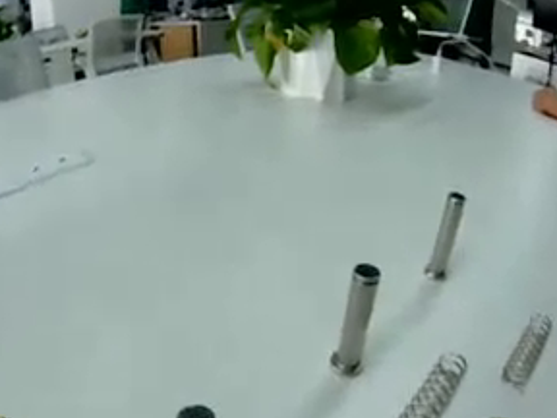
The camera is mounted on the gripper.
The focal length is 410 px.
lens-to-point at (221,329) distance: 8.2 in
camera range to the point at (161,316): 8.4 in
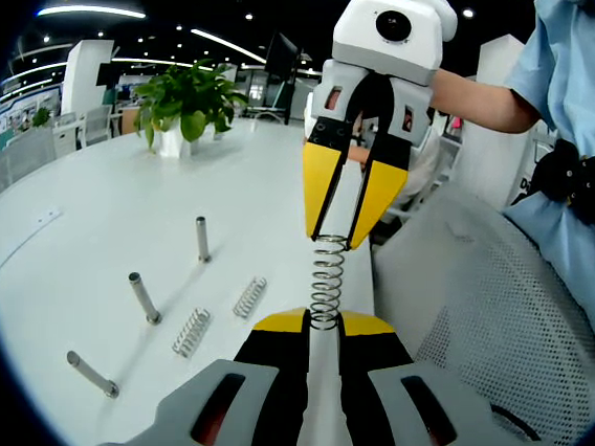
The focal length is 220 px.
lens-to-point at (414,88) distance: 4.7 in
camera range to the point at (279,73): 59.5 in
